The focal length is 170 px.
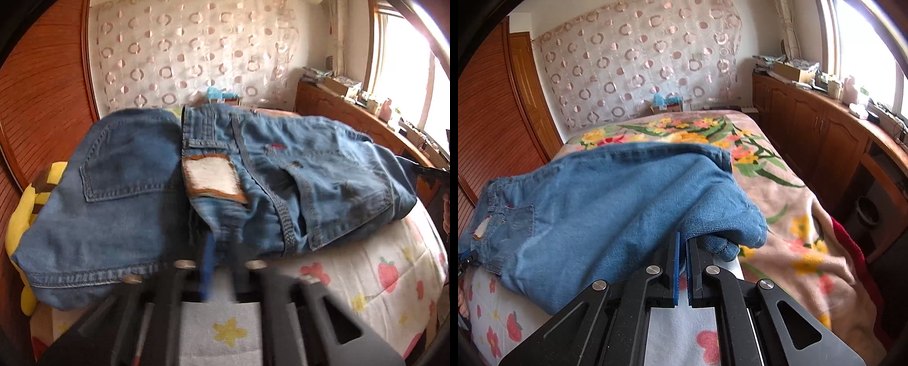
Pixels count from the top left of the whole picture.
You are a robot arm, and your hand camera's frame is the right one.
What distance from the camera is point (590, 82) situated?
1.425 m

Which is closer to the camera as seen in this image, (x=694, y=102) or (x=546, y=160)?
(x=546, y=160)

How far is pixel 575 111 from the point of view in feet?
5.286

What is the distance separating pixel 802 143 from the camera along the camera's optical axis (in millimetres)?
1045

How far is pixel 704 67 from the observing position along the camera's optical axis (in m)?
1.420

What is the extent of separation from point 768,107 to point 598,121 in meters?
1.810

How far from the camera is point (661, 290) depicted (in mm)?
70

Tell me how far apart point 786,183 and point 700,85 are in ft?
4.720

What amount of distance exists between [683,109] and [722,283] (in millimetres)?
1866

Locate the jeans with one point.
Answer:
(615, 203)

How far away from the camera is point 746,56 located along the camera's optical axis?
51.51 inches

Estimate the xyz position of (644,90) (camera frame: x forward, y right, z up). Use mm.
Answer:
(1582, -391, 1066)

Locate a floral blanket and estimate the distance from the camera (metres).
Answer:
(795, 225), 0.475 metres

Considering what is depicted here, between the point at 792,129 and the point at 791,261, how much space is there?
1150mm

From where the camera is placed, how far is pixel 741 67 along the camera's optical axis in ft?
4.593

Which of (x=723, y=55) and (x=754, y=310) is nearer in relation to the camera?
(x=754, y=310)

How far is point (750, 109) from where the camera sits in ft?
5.294

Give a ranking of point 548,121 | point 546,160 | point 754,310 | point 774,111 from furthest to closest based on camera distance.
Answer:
point 548,121 > point 774,111 > point 546,160 > point 754,310

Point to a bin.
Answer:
(869, 214)

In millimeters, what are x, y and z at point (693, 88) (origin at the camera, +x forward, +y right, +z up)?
(1585, 124, 1072)
